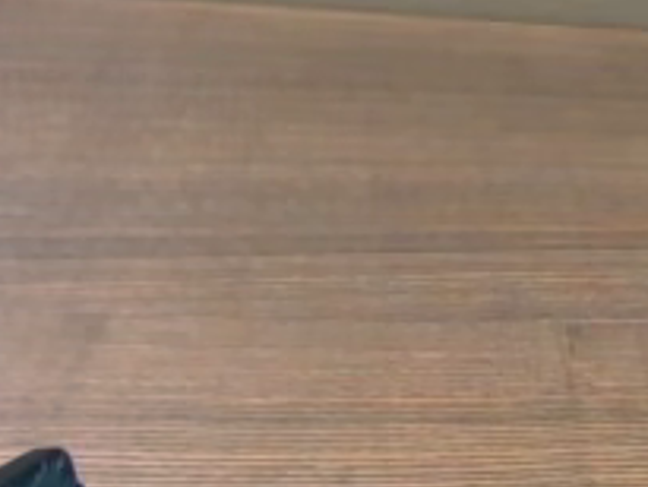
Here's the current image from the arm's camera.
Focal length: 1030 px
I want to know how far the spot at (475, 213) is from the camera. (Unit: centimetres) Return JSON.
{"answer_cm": 44.0}
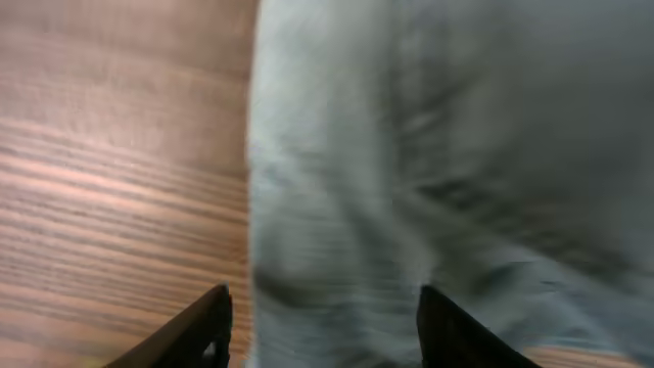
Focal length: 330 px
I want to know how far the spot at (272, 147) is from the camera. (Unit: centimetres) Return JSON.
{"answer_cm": 13.6}
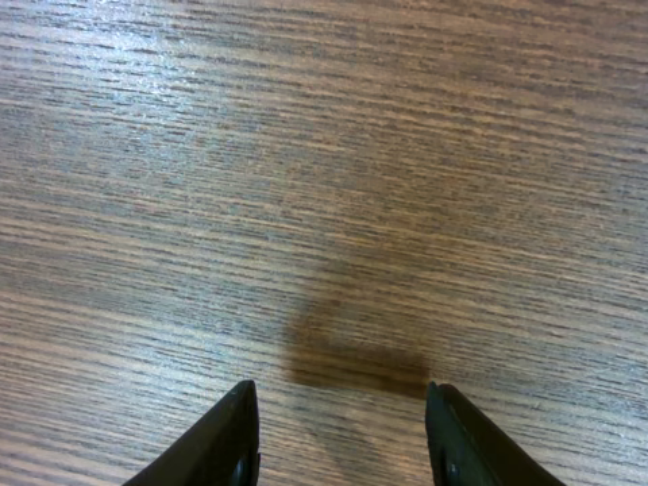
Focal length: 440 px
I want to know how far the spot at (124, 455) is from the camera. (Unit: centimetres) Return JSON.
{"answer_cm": 12.4}
